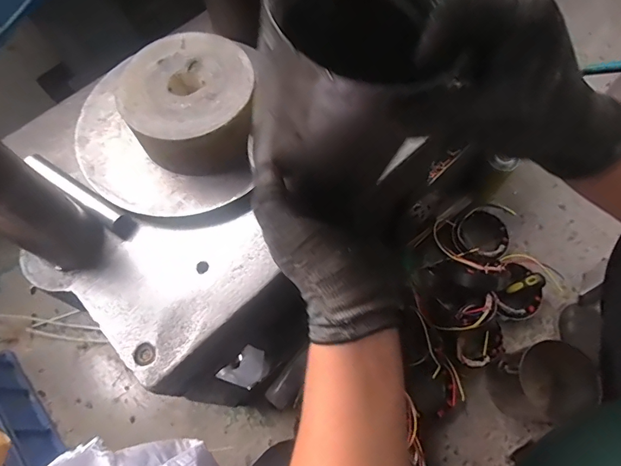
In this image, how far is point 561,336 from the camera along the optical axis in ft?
2.623

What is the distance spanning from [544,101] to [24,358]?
1000mm

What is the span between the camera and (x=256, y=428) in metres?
0.789

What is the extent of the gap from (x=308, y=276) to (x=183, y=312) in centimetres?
21.2

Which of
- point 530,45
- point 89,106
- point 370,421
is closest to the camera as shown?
point 530,45

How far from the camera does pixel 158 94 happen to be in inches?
17.56

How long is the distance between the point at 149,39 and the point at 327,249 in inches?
23.16

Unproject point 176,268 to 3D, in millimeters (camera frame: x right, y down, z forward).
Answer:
(-147, 38, 471)

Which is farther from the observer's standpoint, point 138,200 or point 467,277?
point 467,277

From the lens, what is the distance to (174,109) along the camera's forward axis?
1.437 ft

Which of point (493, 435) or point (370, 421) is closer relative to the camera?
point (370, 421)

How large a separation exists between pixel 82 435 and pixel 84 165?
1.894ft

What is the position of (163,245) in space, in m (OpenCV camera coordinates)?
(-0.166, 0.013, 0.483)

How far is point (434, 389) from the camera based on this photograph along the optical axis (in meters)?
0.771

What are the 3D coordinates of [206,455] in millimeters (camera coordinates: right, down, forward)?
(-131, 280, 546)

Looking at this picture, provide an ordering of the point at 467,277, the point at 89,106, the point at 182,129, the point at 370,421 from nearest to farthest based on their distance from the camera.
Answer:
the point at 370,421 → the point at 182,129 → the point at 89,106 → the point at 467,277

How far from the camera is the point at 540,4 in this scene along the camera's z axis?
0.217 m

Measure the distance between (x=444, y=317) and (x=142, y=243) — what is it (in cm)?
53.5

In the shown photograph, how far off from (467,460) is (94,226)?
71.9 centimetres

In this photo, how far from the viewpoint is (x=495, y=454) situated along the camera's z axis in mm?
764

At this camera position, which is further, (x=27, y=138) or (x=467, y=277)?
(x=467, y=277)

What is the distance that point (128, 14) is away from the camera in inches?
26.03

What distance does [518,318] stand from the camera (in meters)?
0.824
